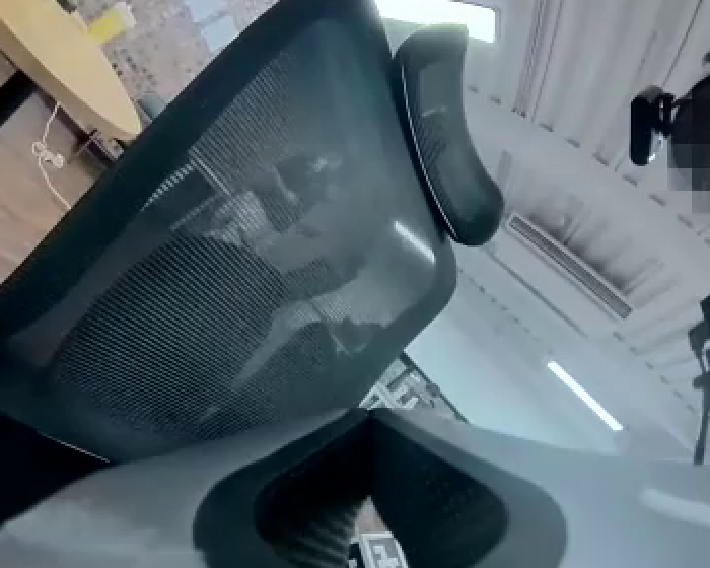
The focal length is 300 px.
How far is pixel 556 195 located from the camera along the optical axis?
2236 mm

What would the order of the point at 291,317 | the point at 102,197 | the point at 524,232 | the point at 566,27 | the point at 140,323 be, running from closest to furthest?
the point at 102,197 < the point at 140,323 < the point at 291,317 < the point at 566,27 < the point at 524,232

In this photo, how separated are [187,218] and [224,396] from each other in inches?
7.31

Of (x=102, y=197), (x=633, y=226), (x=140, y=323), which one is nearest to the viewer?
(x=102, y=197)

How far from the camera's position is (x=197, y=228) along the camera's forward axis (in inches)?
8.80

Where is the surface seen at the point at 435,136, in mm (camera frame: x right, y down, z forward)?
(108, -197, 374)

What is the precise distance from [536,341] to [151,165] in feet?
13.963

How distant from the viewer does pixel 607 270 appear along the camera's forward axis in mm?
2249

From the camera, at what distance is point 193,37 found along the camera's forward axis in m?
1.832

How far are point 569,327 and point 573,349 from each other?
0.408 meters

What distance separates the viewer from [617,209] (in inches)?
67.17

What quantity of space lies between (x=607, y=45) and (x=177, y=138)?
7.329ft

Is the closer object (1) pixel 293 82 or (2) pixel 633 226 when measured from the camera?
(1) pixel 293 82

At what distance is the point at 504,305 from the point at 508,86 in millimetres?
2559

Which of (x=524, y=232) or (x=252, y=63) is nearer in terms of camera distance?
(x=252, y=63)

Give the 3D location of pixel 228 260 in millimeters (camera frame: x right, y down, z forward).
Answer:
(-110, -19, 253)

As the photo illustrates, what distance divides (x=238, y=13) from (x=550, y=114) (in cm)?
265.0

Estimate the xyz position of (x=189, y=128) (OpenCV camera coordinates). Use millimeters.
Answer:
(-122, -111, 190)

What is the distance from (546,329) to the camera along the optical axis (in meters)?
3.146

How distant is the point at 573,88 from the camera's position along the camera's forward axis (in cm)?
151.3

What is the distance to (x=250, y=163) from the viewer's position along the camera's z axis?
235mm

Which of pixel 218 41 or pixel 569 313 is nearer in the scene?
pixel 218 41

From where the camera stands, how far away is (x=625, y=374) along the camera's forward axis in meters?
2.609
